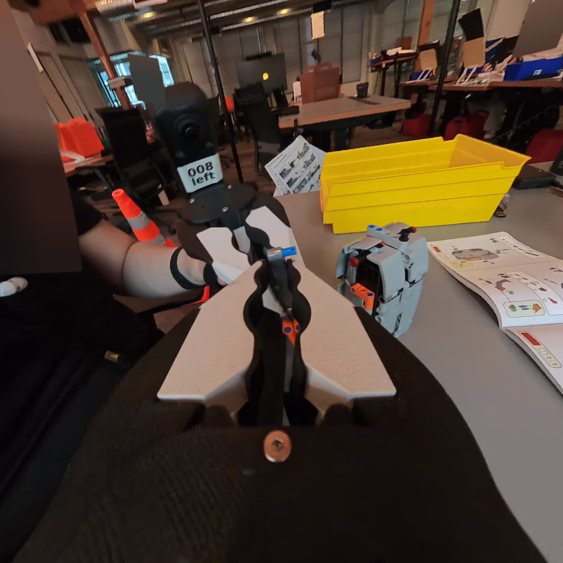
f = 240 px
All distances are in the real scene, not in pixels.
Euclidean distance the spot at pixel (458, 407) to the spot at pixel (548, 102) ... 126.2 in.
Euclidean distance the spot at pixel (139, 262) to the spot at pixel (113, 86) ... 208.4 in.
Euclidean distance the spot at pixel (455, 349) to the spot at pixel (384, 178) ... 10.5 in.
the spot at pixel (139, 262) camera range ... 14.3 in.
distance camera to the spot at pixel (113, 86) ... 150.6 in.
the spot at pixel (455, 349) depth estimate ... 9.4 in.
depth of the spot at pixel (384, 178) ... 14.6 in.
